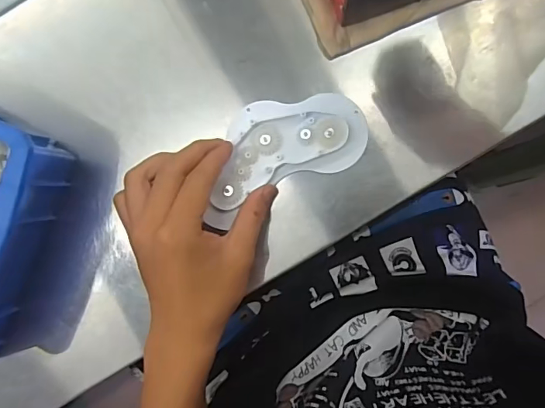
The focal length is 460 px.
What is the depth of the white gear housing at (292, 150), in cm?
36.5
